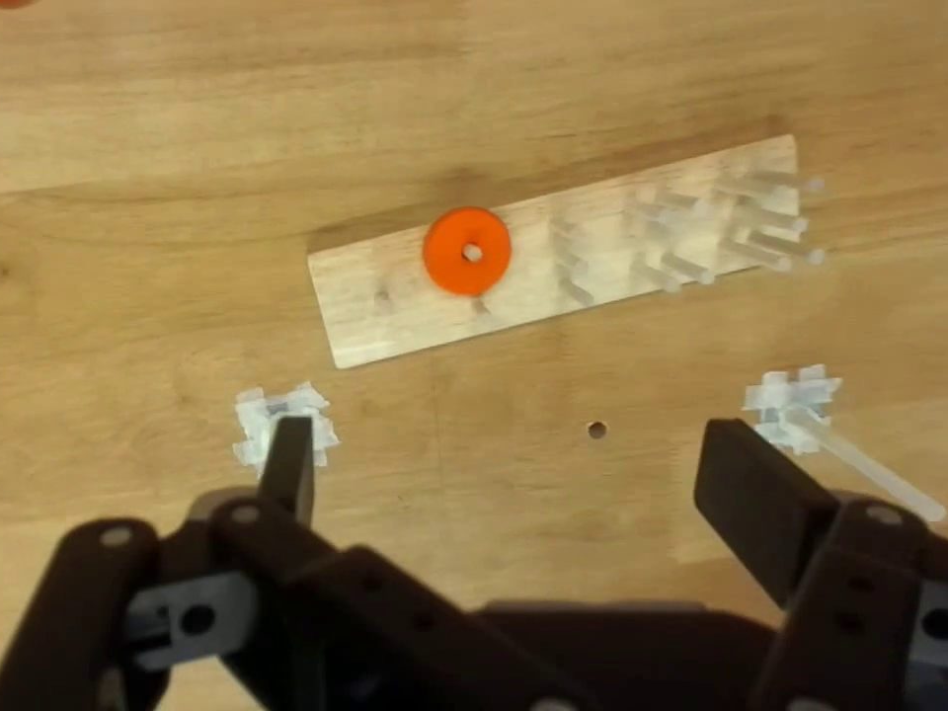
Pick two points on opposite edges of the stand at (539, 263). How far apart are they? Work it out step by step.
Real size ≈ 21.3 cm
Opposite edges: (321, 317), (799, 199)
Size in the image = √((799 - 321)² + (317 - 199)²) = 492 px
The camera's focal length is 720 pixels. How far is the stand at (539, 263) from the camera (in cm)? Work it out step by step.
Distance = focal length · real size / size in the image = 720 · 21.3 / 492 = 31.2 cm
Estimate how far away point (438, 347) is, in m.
0.33
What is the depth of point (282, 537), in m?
0.11
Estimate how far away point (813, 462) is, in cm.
36.9
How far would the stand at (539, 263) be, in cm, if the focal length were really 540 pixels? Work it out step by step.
Distance = focal length · real size / size in the image = 540 · 21.3 / 492 = 23.4 cm
